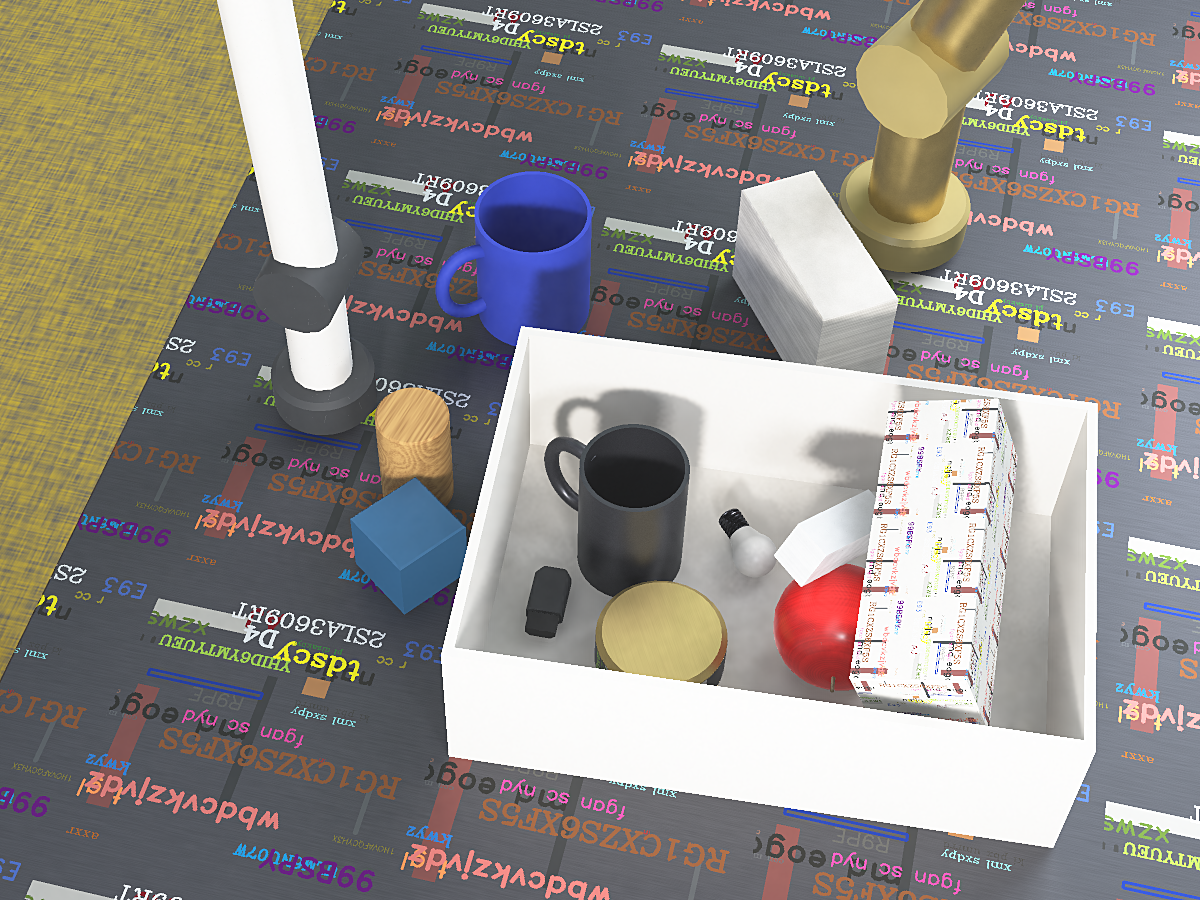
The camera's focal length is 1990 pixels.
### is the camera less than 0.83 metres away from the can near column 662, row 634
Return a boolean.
False

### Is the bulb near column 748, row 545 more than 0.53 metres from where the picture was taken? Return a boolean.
True

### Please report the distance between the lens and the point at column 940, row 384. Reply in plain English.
The distance between the camera and the point at column 940, row 384 comes out to 1.30 metres.

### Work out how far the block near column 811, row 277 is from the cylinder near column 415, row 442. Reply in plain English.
The block near column 811, row 277 and the cylinder near column 415, row 442 sit about 0.31 metres from each other.

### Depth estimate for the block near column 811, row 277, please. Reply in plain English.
The distance between the lens and the block near column 811, row 277 is 1.39 metres.

